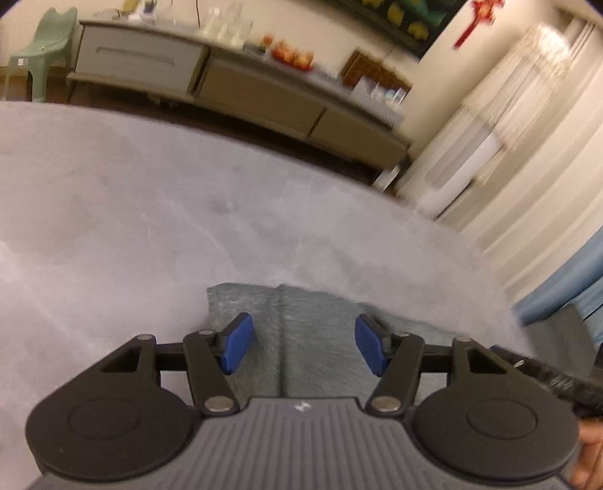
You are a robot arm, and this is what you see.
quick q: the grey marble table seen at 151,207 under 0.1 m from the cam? Nope.
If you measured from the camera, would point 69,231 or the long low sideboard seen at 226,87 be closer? Point 69,231.
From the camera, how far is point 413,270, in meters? 0.403 m.
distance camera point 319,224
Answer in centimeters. 35.4 cm.
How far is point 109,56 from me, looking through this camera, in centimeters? 73.2 cm.
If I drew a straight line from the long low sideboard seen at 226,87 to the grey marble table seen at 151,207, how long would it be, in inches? 40.1 in.
